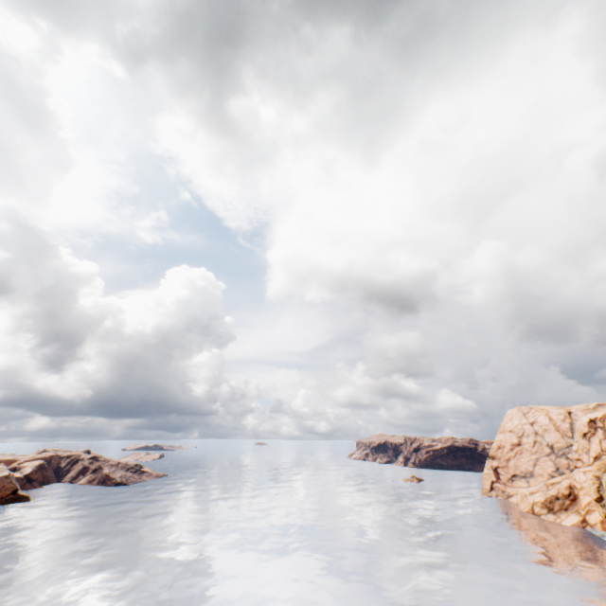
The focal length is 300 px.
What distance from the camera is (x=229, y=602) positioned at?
3759 centimetres

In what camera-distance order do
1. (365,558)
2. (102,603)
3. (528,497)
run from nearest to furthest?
(102,603)
(365,558)
(528,497)

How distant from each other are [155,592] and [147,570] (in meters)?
7.64

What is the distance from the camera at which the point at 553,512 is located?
72938mm

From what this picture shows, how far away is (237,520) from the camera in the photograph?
7031 centimetres

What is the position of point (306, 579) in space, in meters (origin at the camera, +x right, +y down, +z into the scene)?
(0.48, 39.65, 43.53)

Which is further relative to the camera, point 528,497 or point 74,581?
point 528,497

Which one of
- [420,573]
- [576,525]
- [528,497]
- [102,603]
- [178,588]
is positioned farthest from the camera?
[528,497]

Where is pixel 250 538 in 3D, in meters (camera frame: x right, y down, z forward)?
(-10.27, 45.96, 59.19)

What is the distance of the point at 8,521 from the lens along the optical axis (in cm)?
6869

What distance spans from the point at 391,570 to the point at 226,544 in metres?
29.4

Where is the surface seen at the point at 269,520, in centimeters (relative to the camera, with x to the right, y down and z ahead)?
(-781, 5047, 7038)

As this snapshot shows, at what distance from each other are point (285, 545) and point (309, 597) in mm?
18577

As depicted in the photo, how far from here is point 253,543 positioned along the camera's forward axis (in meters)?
56.3

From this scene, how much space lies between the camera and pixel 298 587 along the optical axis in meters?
41.2

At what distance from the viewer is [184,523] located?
223 feet

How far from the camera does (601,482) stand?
62188mm

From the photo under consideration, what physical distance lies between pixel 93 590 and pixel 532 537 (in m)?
77.0

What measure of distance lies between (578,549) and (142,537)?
81.2 meters

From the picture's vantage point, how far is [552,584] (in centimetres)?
4241

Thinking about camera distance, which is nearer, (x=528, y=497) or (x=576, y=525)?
(x=576, y=525)

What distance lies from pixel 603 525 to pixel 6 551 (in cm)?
11534
